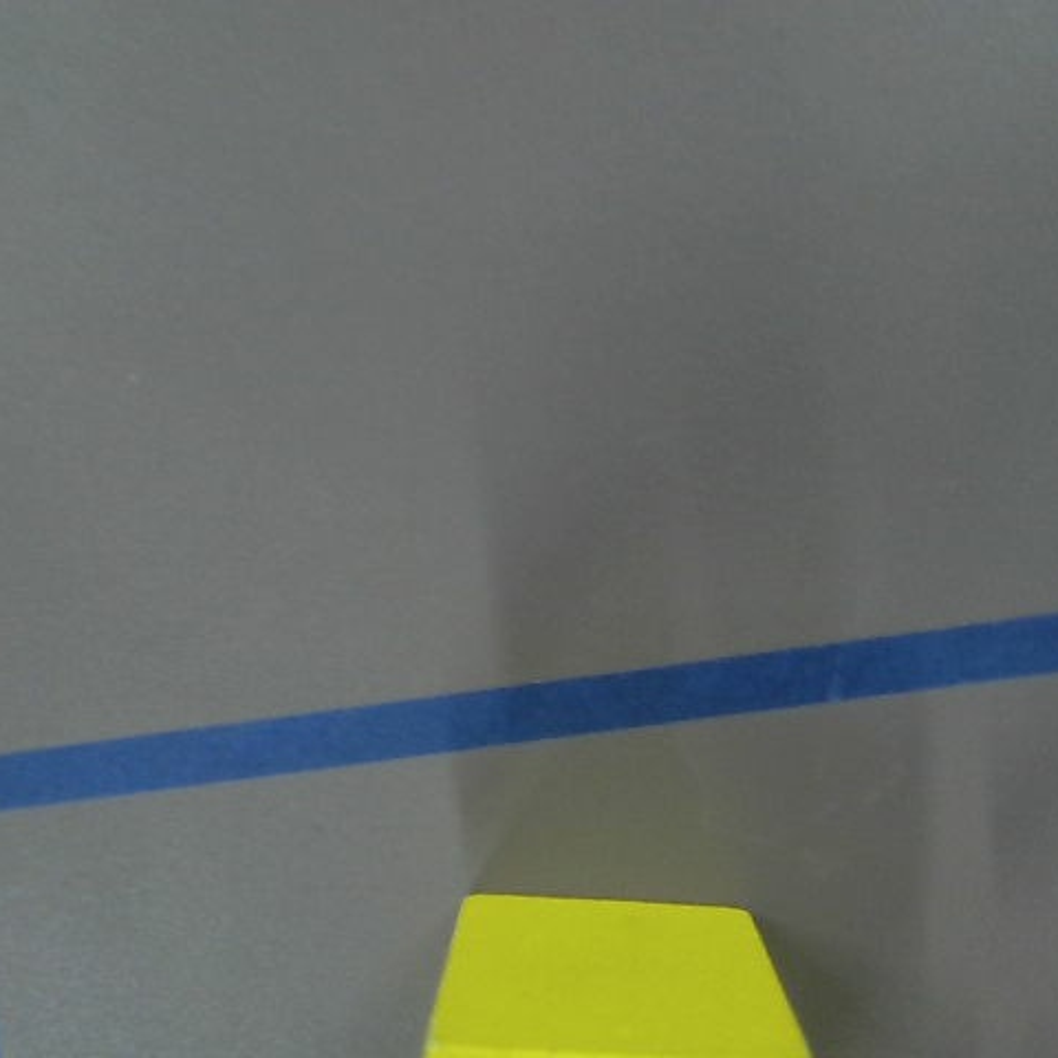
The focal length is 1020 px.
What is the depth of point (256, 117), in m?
0.170
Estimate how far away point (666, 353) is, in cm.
17.0
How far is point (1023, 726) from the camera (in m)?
0.172
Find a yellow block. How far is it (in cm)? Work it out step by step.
Location: (549, 979)
Edges: (446, 976), (774, 976)
Apparent size = 774 - 446 = 328 px
Physical size ≈ 4.8 cm
Depth = focal length × physical size / apparent size = 1020 × 4.8 / 328 = 14.9 cm
